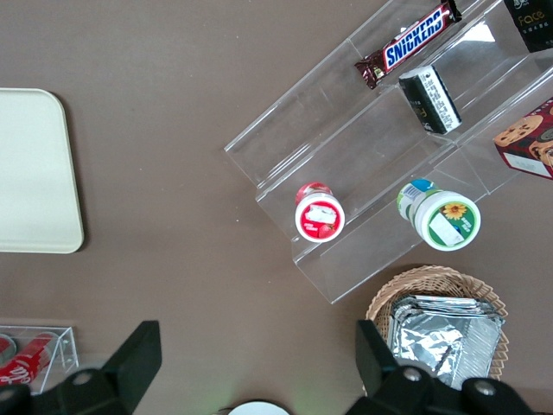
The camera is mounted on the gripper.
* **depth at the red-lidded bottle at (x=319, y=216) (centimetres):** 36.9
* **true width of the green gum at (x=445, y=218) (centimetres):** 4.9
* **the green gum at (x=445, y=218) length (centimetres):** 9.1
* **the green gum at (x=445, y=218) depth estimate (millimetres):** 300
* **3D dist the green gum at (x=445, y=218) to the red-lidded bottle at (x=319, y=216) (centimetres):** 12.7
